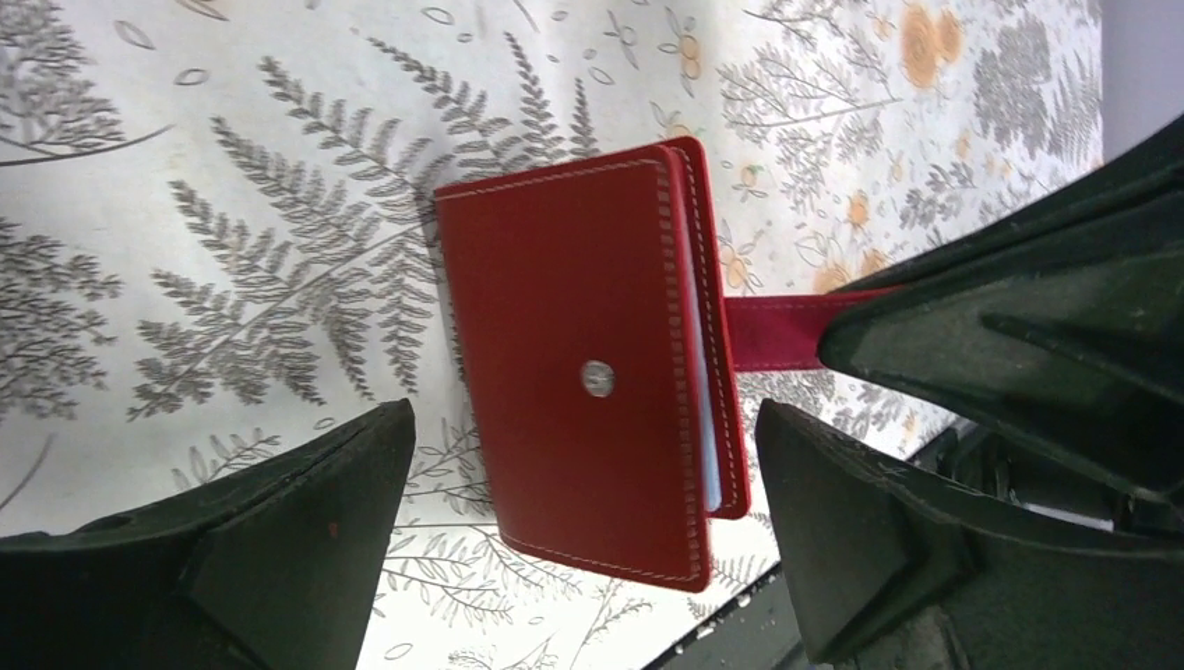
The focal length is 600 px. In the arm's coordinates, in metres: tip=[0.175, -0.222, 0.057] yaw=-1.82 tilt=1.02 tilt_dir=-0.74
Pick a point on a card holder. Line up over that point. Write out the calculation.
Card holder: pixel (573, 377)
Spot straight below the gripper: (579, 415)
Offset right in the image ≈ -0.001 m
Offset up in the image ≈ 0.010 m
Image right, in the arm's axes = (cos(yaw), sin(yaw)) = (cos(-1.82), sin(-1.82)) = (-0.247, -0.969)
Image up, in the arm's axes = (-sin(yaw), cos(yaw)) = (0.969, -0.247)
Move = offset right × image right + offset up × image up = -0.001 × (-0.247, -0.969) + 0.010 × (0.969, -0.247) = (0.010, -0.002) m
New position = tip + move = (0.175, -0.222) + (0.010, -0.002) = (0.185, -0.224) m
Distance to move = √(0.010² + (-0.002)²) = 0.010 m
Lined up already (within 0.02 m)? 0.010 < 0.02, so yes
